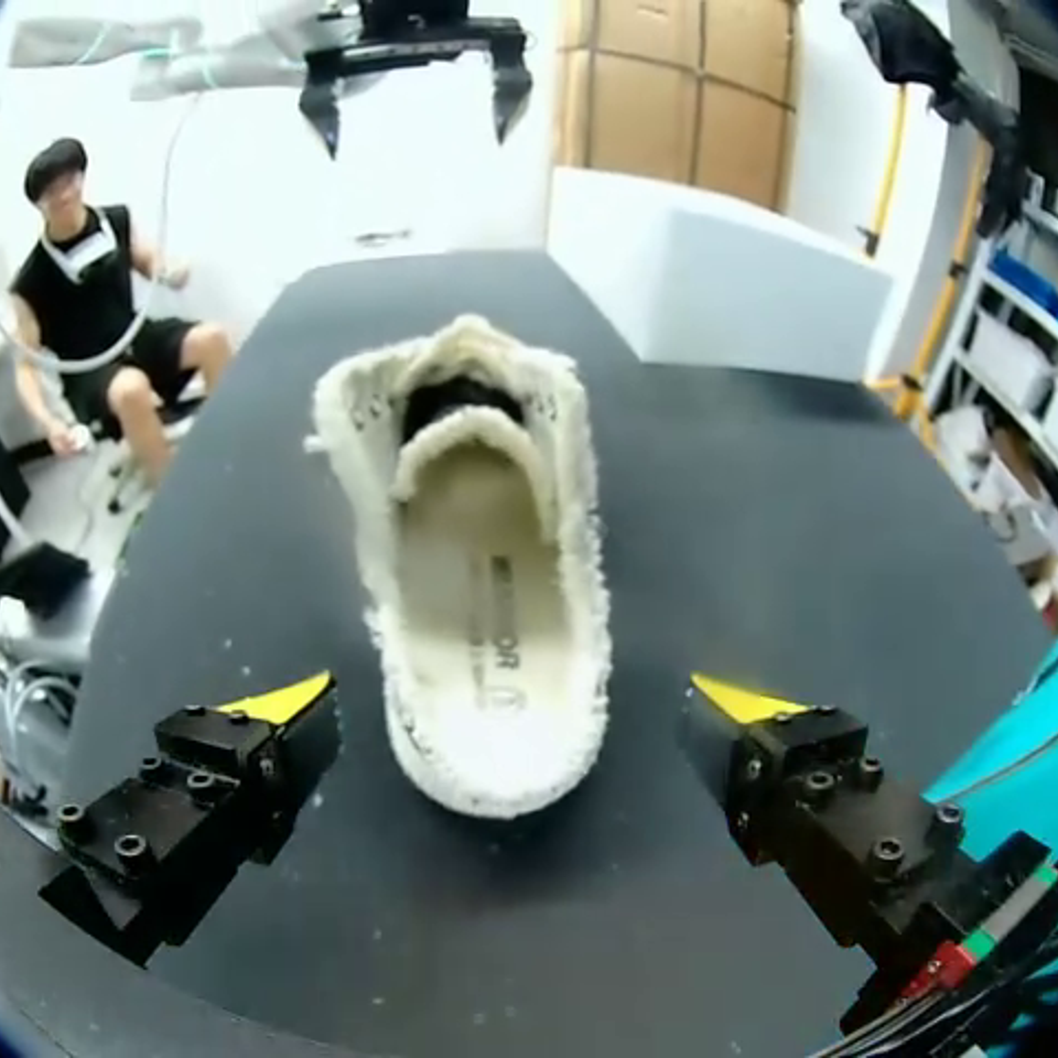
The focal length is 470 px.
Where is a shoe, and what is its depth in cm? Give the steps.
Location: (452, 430)
Edges: (371, 598), (598, 537)
Apparent span = sqrt((598 - 371)^2 + (598 - 537)^2) = 235 px
Real span ≈ 7.3 cm
Distance from the camera = focal length * real span / apparent span = 470 * 7.3 / 235 = 14.6 cm
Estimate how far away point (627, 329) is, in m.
0.397
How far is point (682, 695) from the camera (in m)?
0.173
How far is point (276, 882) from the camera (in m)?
0.112
